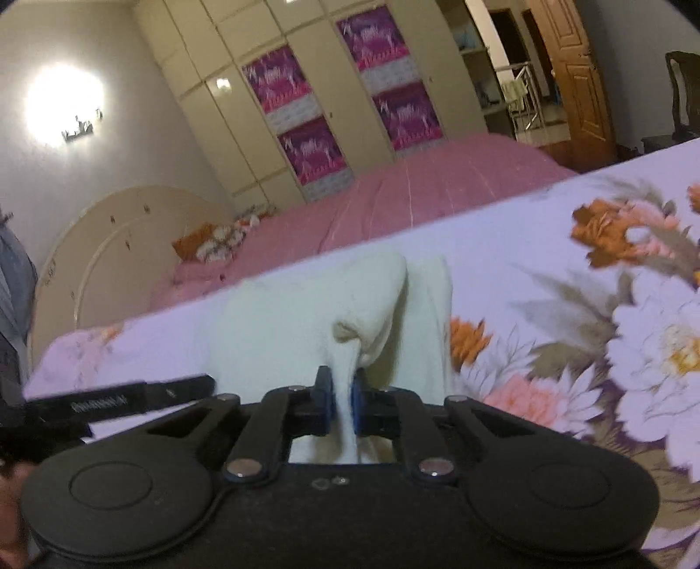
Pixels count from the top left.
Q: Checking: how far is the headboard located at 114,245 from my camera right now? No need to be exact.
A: 4 ft
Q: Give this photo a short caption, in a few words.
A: Gripper handling pale cloth in a bedroom
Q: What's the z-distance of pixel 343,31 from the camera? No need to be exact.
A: 5 ft
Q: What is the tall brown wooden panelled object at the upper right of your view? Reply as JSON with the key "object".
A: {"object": "door"}
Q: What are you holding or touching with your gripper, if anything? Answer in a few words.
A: A pale green cloth
